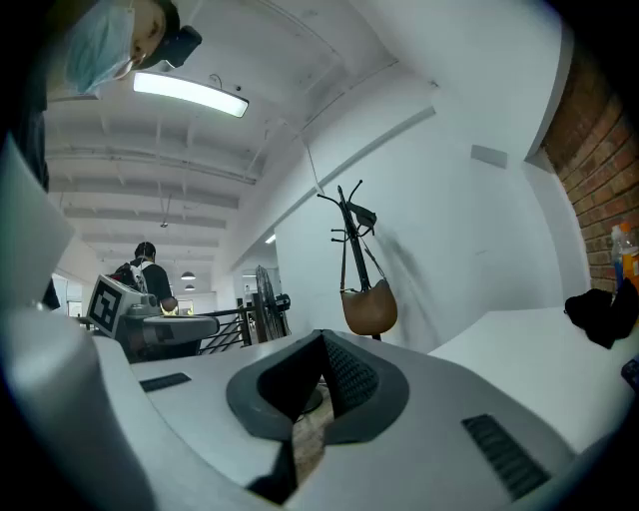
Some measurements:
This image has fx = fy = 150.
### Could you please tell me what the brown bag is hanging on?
The black coat rack

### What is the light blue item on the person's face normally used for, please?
Covering the nose and mouth to limit the spread of germs

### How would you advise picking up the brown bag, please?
Lift it by its strap

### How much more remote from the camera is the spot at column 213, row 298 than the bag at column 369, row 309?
4.93 metres.

